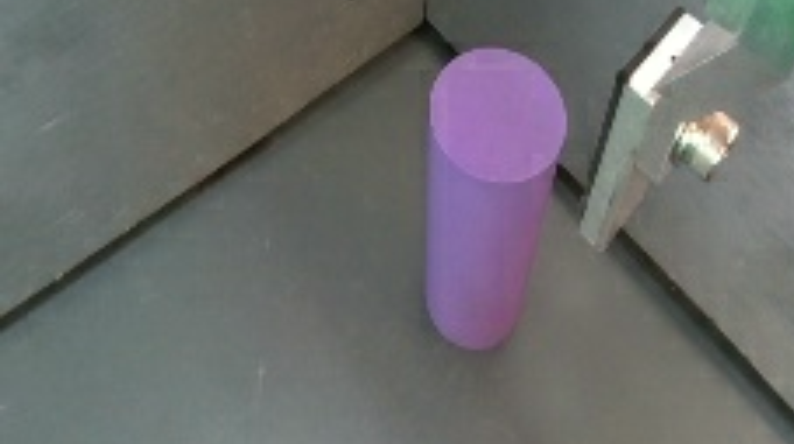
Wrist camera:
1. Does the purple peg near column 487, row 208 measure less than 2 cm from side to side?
No
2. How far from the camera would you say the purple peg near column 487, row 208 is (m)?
0.192 m
